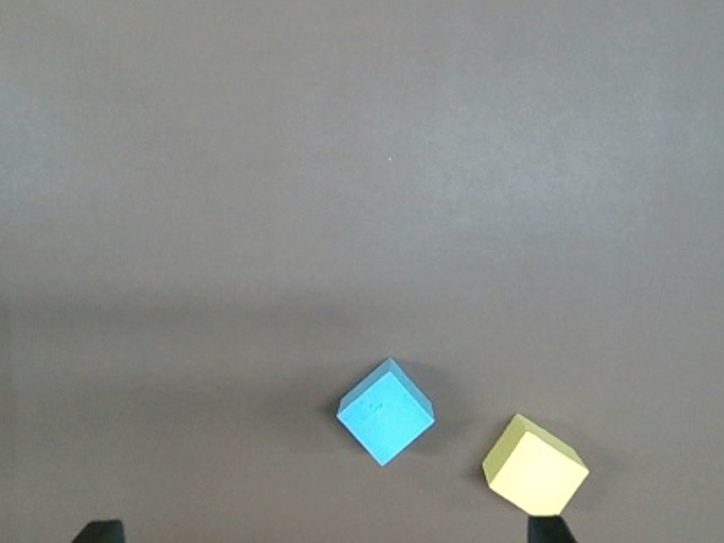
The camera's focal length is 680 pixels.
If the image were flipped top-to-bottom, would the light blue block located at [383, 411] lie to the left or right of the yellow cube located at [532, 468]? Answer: Left
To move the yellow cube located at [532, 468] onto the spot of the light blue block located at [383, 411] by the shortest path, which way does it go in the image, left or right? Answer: Left
